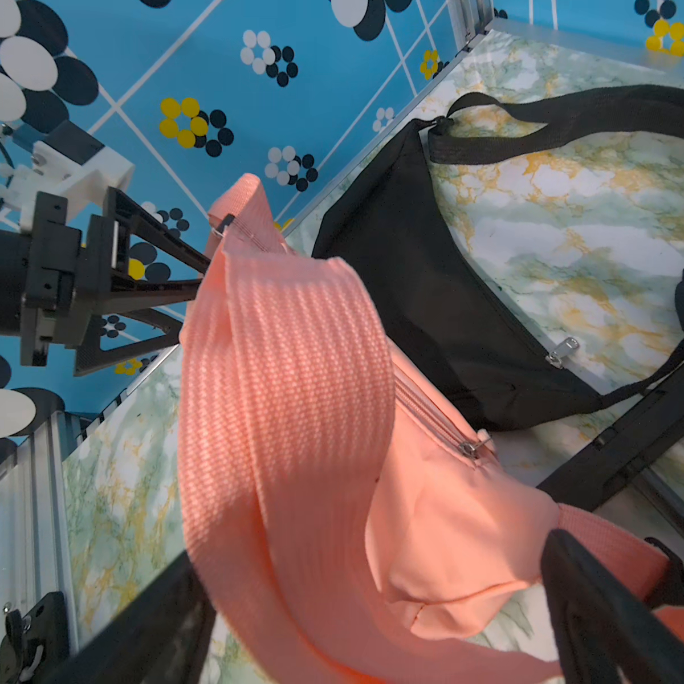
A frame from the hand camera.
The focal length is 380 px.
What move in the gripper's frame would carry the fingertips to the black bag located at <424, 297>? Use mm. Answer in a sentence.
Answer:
The hand-frame displacement from the fingertips to the black bag located at <424, 297> is 44 millimetres to the right, 33 millimetres down and 246 millimetres forward.
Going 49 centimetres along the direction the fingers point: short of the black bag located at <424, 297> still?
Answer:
No.
